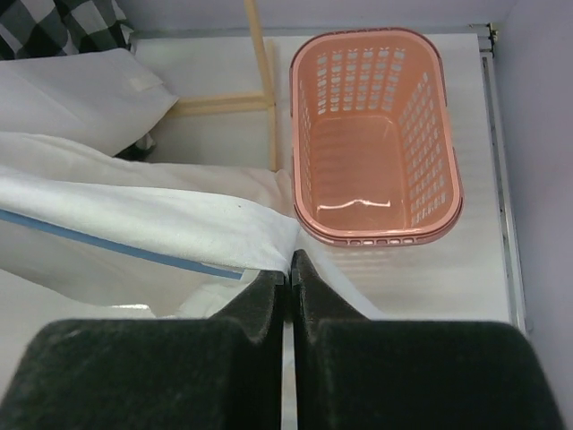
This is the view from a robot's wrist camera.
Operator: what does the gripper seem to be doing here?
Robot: handling some white cloth
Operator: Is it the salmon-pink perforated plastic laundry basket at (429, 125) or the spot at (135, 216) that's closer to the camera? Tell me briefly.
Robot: I'd say the spot at (135, 216).
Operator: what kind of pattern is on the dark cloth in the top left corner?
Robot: it has a black and white checkered pattern.
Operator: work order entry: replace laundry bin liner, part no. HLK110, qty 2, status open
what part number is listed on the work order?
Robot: HLK110
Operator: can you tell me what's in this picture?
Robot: a black gripper is pinching a piece of white fabric over a pale surface, with an empty pinkish plastic basket, a light wooden frame-like piece and a checkered cloth nearby.
